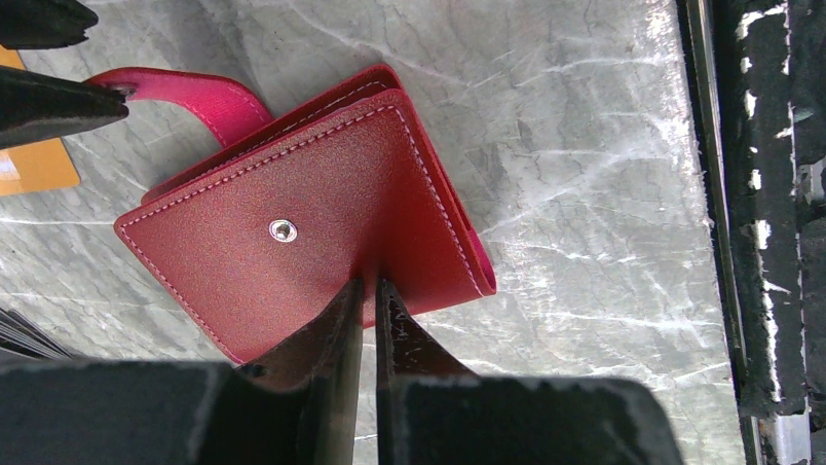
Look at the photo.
From the jaws, how far left or right is the red card holder near column 334, row 174? Round it.
left: 1 cm

How far in front of the tool tip does the gold credit card sit along the gripper's axis, ignoring sideways offset? Round it.
4 cm

If I'm looking through this camera, how far away is the red card holder near column 334, row 174? Round it.
12 cm

Quick one: lateral offset from the jaws to the gold credit card? Round it.
left: 13 cm

